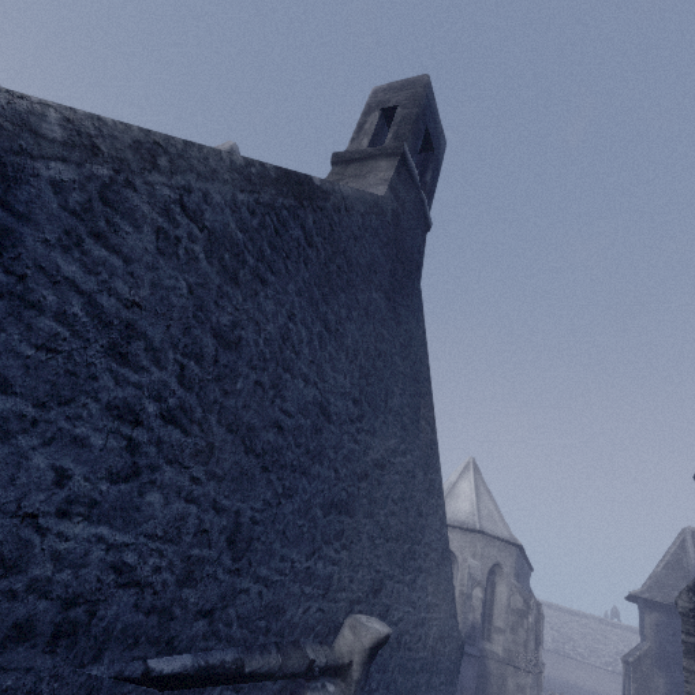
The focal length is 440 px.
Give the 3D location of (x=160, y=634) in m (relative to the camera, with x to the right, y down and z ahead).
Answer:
(-1.21, 1.84, 3.00)

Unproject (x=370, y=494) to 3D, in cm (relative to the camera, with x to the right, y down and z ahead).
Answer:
(31, 195, 605)

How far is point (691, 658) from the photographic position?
801 centimetres

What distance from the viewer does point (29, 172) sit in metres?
1.96

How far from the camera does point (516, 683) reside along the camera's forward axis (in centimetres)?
2193

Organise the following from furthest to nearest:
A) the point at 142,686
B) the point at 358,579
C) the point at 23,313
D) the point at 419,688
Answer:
the point at 419,688 > the point at 358,579 > the point at 142,686 > the point at 23,313

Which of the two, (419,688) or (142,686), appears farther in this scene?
(419,688)

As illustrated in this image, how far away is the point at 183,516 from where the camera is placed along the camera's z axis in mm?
3068

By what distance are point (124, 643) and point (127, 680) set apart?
0.80 ft

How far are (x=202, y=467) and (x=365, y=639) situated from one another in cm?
356

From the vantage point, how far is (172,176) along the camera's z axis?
2.69m

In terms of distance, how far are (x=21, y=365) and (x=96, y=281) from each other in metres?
0.54

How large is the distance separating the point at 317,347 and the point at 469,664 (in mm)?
22304

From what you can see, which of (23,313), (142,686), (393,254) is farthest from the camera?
(393,254)

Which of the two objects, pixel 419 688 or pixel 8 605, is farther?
pixel 419 688

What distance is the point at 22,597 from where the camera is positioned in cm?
218

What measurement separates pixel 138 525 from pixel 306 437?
1991 millimetres

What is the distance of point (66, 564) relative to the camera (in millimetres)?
2351

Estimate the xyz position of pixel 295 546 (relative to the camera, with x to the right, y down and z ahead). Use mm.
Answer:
(-513, 1949, 4503)

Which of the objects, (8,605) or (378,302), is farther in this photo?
(378,302)

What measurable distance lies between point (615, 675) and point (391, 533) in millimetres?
76718

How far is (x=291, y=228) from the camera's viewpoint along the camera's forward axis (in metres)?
3.96

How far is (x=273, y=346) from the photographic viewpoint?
3.86 m
